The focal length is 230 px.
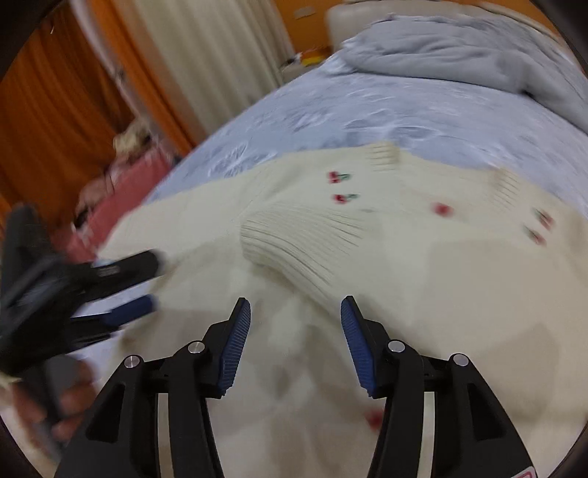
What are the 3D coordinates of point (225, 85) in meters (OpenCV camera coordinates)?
(-0.435, -1.005, 1.108)

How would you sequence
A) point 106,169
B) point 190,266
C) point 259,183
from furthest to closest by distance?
point 106,169 > point 259,183 > point 190,266

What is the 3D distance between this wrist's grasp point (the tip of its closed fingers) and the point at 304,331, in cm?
3.6

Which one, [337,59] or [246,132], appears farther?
[337,59]

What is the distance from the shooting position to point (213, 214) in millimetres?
303

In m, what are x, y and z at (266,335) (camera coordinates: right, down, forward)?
(-0.022, 0.066, 0.164)

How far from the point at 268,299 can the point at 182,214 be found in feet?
0.791

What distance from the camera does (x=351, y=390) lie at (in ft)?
0.389

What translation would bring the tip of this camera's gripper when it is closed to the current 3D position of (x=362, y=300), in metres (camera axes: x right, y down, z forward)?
(0.043, -0.002, 0.013)

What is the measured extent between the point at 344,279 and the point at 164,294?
0.658 ft

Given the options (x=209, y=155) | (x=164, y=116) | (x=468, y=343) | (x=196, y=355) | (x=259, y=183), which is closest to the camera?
(x=196, y=355)

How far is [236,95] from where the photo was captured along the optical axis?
1.185m

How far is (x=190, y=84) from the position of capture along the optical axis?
3.070 ft

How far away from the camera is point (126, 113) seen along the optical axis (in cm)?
115.4

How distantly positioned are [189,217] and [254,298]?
20.5 centimetres

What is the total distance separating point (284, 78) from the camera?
1.408m

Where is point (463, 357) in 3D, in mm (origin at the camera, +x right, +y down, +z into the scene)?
(65, 43, 63)

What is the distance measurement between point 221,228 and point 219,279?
0.270 feet

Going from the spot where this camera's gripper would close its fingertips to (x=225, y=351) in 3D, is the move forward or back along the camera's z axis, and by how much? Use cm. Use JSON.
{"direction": "back", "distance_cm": 5.0}

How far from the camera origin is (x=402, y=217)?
0.621 feet

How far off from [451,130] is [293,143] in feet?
0.882

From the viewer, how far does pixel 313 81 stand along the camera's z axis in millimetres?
641

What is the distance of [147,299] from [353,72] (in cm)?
84.9

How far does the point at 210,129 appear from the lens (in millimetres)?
1141

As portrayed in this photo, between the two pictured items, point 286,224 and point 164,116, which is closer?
point 286,224

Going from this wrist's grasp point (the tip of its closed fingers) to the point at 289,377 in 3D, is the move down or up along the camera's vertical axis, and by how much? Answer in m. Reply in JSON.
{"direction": "down", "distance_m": 0.051}

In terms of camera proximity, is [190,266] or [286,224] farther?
[190,266]
